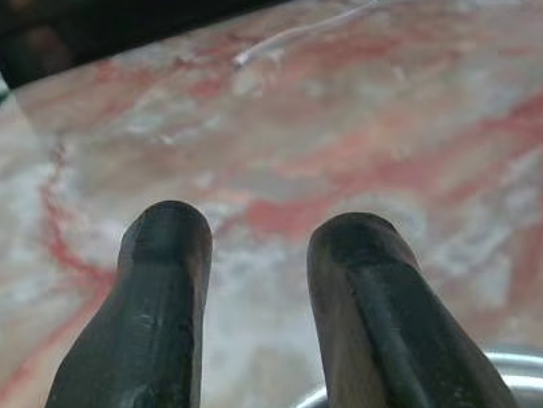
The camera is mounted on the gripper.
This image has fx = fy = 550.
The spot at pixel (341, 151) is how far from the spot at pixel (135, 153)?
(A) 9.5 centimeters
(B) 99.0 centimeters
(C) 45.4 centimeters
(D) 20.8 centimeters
(D)
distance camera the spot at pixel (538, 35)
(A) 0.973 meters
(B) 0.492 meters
(B)
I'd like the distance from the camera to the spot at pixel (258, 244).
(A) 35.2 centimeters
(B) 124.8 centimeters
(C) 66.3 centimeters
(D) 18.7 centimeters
(A)
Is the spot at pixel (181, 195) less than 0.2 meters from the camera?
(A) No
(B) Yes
(A)
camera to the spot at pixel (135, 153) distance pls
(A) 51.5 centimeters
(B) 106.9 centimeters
(A)
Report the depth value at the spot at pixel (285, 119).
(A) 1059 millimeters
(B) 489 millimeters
(B)
